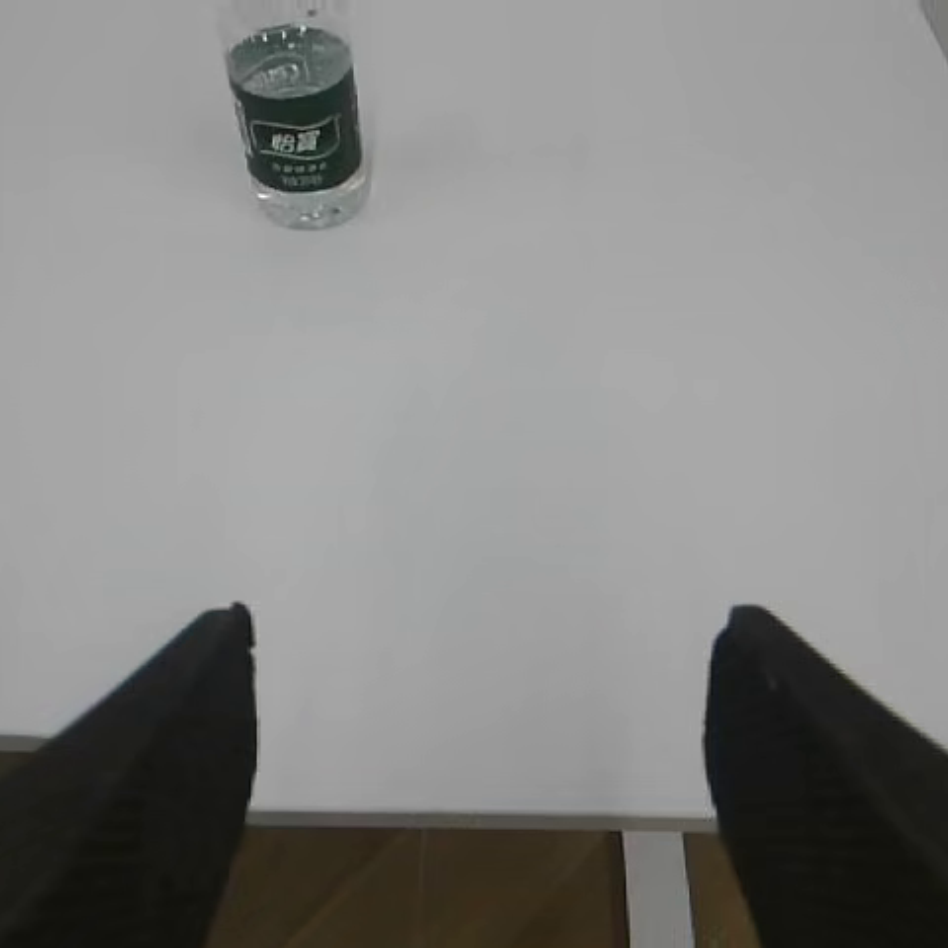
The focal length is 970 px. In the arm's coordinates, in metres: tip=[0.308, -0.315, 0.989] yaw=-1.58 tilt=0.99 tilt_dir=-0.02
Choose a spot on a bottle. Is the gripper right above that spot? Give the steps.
Bottle: pixel (291, 64)
Where the gripper would land: (454, 898)
Gap right in the picture ≈ -0.074 m
Gap up in the picture ≈ 0.343 m
Picture right, in the arm's axes = (cos(yaw), sin(yaw)) = (cos(-1.58), sin(-1.58)) = (-0.009, -1.000)
Picture up, in the arm's axes = (-sin(yaw), cos(yaw)) = (1.000, -0.009)
Move = gap right × picture right + gap up × picture up = -0.074 × (-0.009, -1.000) + 0.343 × (1.000, -0.009) = (0.344, 0.071) m
Goal = tip + move = (0.308, -0.315) + (0.344, 0.071) = (0.652, -0.244) m
Distance to move = √(0.344² + 0.071²) = 0.351 m
Lined up (within 0.02 m)? 0.351 ≥ 0.02, so no
